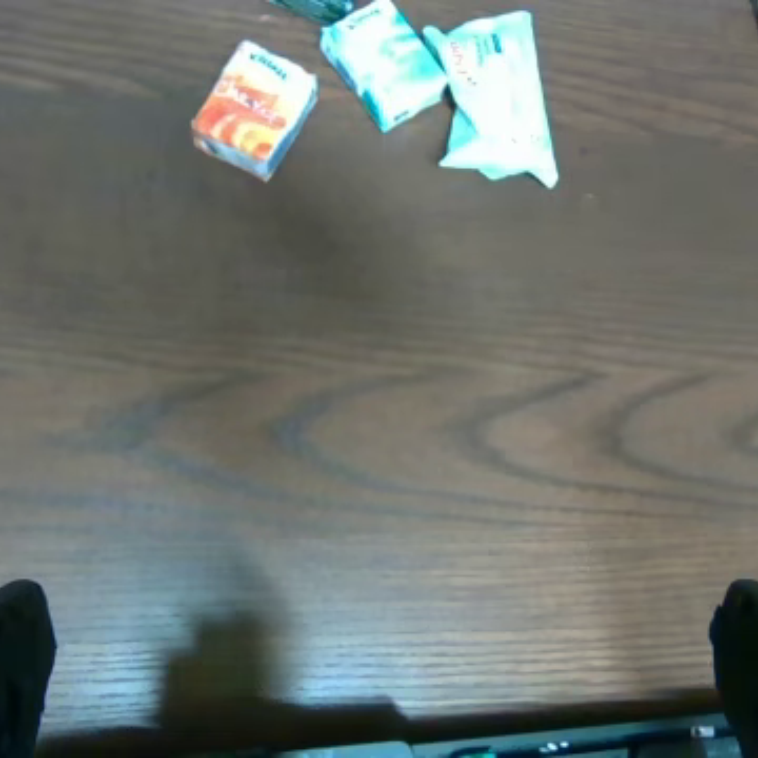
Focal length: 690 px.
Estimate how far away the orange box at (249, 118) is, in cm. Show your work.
Real size ≈ 7.6 cm
Edge pixels: (225, 161), (285, 59)
Size in the image = √((285 − 225)² + (161 − 59)²) = 118 px
Depth = focal length × real size / size in the image = 690 × 7.6 / 118 = 44.4 cm
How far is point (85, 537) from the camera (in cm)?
37.6
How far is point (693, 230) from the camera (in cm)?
48.9
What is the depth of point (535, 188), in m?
0.47
